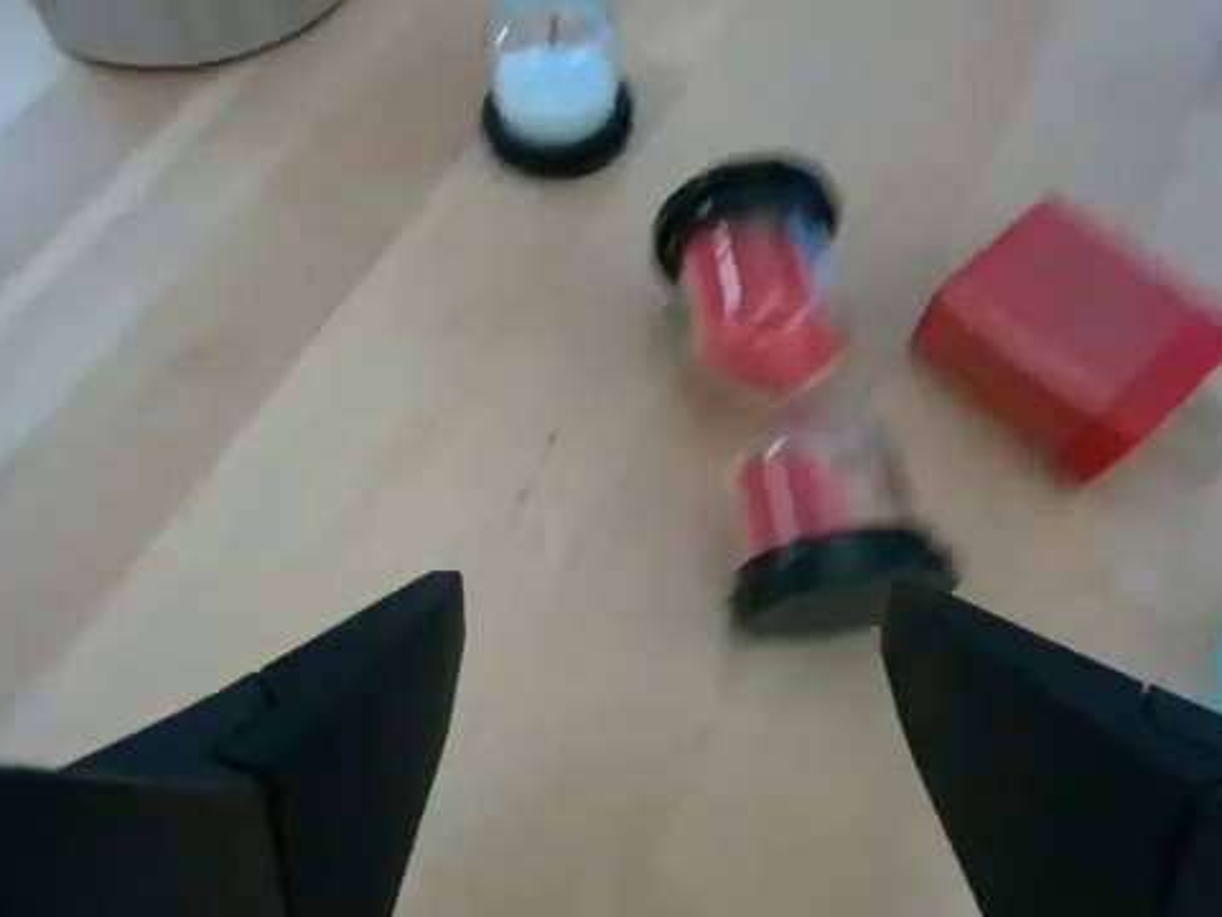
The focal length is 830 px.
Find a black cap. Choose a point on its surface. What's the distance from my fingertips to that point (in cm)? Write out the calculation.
Where the fingertips would meet: pixel (669, 611), depth ≈ 11.0 cm
Black cap: pixel (808, 587), depth ≈ 15.5 cm
Forward = object depth - fingertip depth = 15.5 - 11.0 = 4.5 cm
Right of the fingertips ≈ 3.0 cm
Down from the fingertips ≈ 0.3 cm
Total distance = √(forward² + right² + down²) = √(4.5² + 3.0² + 0.3²) = 5.4 cm
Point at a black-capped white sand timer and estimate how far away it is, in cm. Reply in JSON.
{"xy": [561, 90], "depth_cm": 23.0}
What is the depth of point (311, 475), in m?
0.21
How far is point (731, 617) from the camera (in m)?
0.19
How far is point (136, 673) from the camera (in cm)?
19.1
